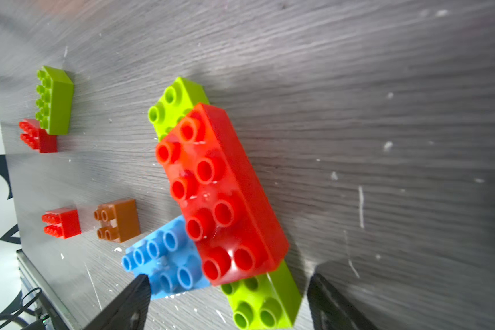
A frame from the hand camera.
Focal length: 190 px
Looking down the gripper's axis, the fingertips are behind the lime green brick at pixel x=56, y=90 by 16 centimeters.
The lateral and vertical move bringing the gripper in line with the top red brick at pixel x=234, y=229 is 0 centimeters to the right and 3 centimeters up.
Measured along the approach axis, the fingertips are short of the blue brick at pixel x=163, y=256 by 1 centimeter.
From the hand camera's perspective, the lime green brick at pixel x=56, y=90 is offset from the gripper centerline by 7 centimeters up.
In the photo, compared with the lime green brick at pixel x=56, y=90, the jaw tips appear lower.
